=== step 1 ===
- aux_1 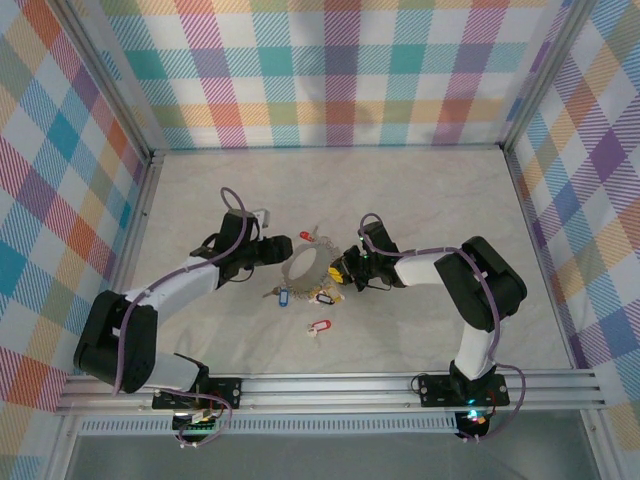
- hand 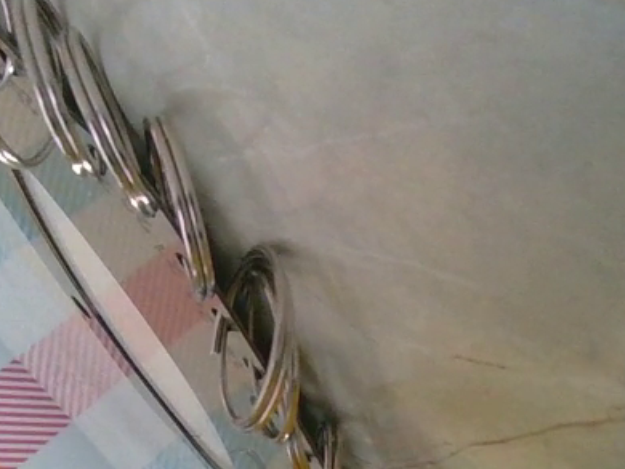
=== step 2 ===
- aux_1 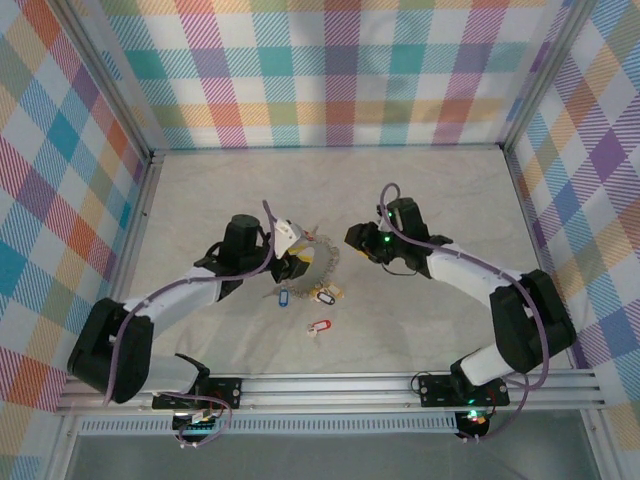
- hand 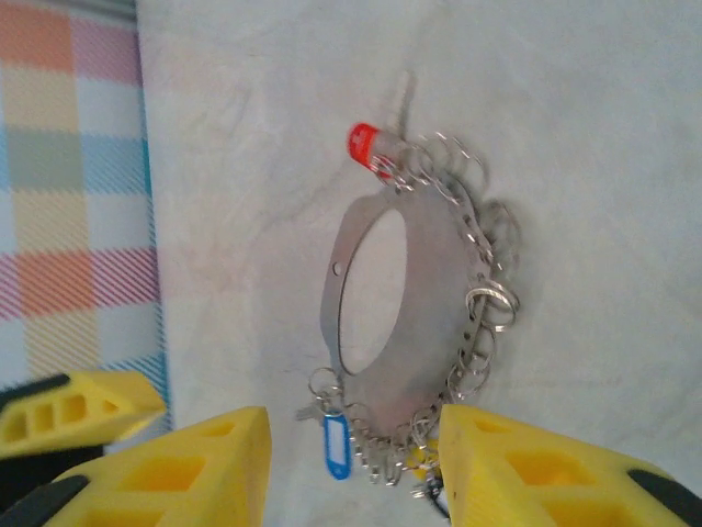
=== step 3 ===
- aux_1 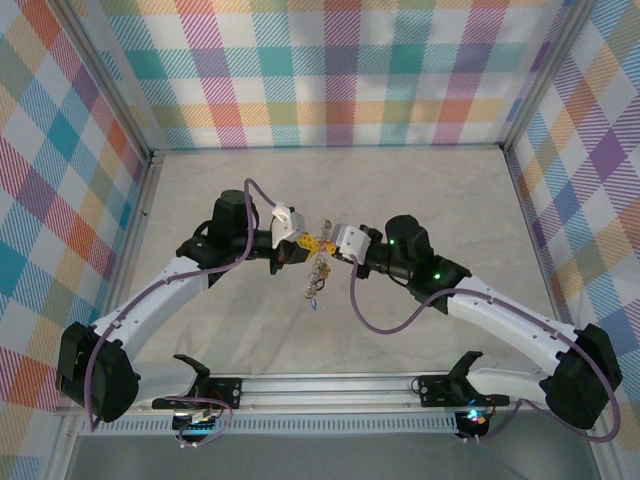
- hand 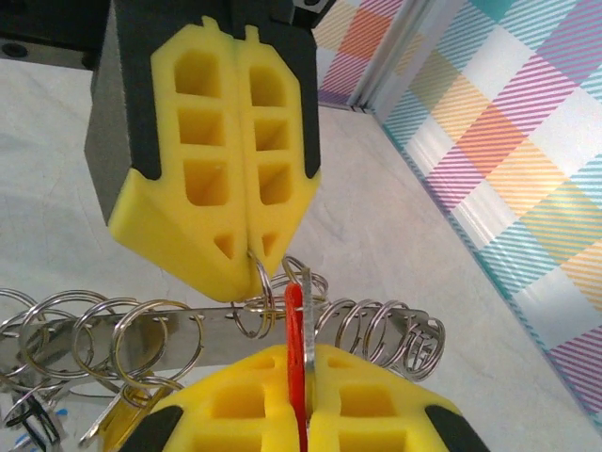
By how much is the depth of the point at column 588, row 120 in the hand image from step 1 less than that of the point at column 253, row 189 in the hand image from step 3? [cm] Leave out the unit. 5.1
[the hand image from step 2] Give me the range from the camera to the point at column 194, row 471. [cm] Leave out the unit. 7.0
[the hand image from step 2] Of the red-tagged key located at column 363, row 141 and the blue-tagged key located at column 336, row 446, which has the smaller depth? red-tagged key
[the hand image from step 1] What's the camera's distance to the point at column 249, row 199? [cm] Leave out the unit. 7.2
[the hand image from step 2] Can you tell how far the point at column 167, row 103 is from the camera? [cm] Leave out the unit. 53.8
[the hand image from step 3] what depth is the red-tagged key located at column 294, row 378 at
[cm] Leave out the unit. 7.0
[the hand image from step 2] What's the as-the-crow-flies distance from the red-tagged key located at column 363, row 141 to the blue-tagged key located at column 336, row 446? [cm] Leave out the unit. 20.6
